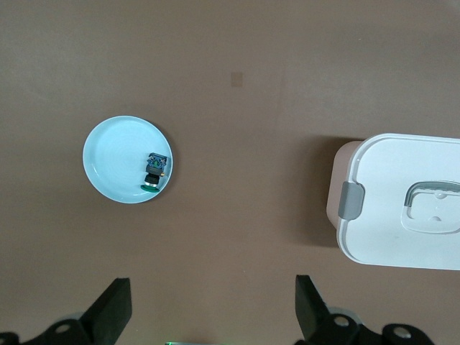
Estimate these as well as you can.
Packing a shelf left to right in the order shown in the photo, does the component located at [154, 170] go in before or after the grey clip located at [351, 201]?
before
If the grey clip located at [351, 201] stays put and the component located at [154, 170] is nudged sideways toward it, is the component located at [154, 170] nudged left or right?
right
